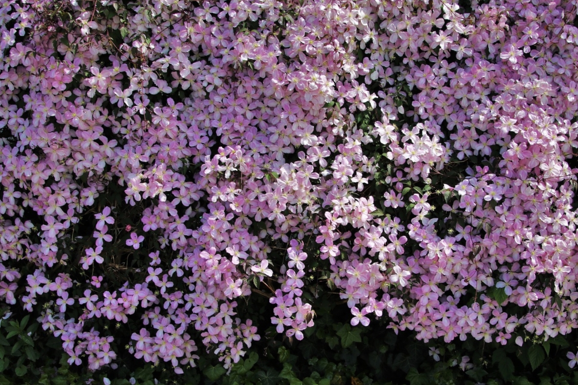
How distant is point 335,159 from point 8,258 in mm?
2124

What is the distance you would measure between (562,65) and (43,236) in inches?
127

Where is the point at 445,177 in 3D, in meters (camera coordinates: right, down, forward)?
(0.92, -0.09, 3.31)

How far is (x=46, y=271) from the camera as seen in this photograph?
11.8ft

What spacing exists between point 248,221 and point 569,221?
5.85 ft

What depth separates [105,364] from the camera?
3506 mm

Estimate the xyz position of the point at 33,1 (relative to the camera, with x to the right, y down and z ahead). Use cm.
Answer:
(-146, -110, 341)

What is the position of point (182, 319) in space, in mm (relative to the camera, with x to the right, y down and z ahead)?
(-608, 732, 3342)

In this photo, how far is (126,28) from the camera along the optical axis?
339cm

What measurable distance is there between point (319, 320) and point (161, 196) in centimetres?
117

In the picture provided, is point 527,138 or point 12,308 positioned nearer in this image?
point 527,138

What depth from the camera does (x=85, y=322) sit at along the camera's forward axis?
3514mm

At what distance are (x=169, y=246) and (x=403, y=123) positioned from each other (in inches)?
63.0

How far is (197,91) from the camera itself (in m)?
3.42

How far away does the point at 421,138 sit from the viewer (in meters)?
3.41

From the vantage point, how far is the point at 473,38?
11.3 feet

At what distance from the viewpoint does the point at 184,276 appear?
135 inches

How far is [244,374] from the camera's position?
11.1 feet

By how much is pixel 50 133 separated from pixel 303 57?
1.51 metres
